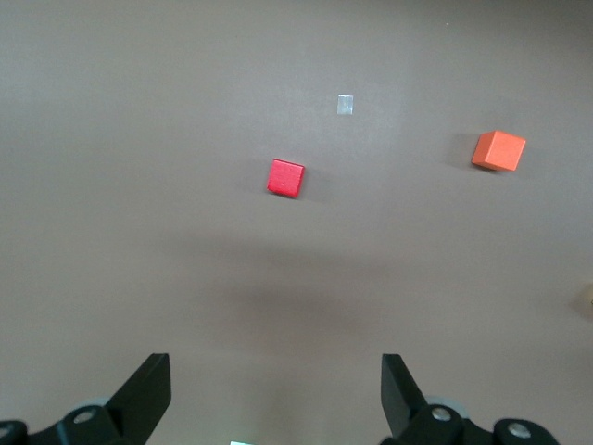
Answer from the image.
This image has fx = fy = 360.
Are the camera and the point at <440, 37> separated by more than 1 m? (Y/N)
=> N.
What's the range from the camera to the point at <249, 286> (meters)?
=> About 0.631 m.
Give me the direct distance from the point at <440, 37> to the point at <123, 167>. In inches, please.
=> About 21.8 in.
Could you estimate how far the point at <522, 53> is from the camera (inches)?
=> About 21.7 in.
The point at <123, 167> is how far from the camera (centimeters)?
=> About 60.5 cm.
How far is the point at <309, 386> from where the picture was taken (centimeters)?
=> About 65.8 cm.
